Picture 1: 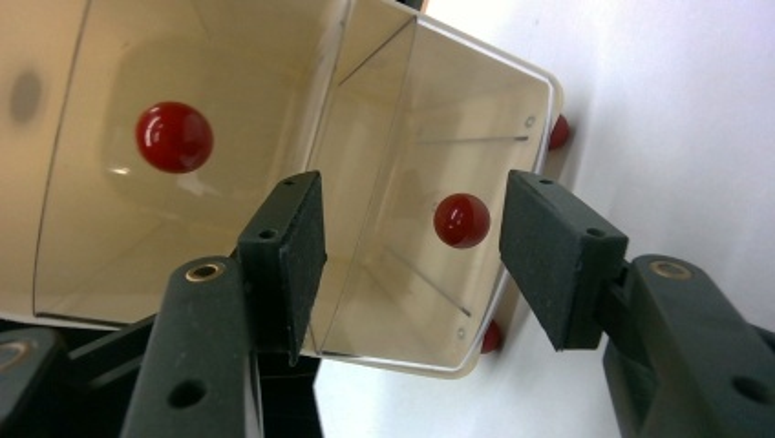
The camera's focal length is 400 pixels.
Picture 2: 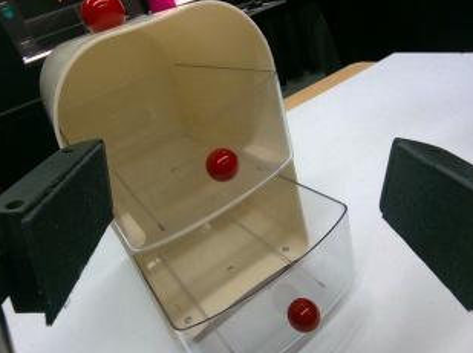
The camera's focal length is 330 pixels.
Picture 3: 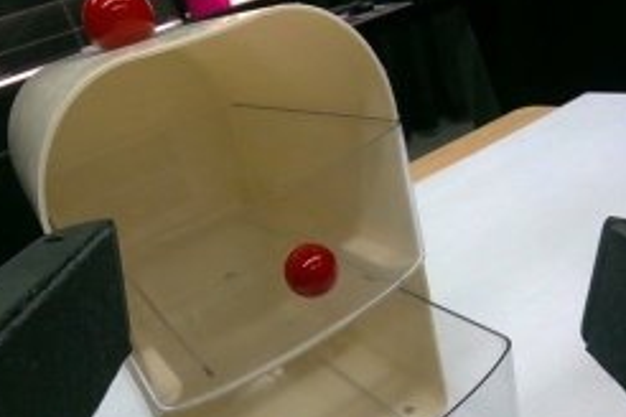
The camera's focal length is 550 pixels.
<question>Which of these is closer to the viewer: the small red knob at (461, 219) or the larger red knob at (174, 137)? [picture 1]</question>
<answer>The larger red knob.</answer>
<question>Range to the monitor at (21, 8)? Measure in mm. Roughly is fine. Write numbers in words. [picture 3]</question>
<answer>One thousand four hundred thirty-five millimetres.</answer>
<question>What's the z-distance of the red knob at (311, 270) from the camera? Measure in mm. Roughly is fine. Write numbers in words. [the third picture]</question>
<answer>One hundred seventy millimetres.</answer>
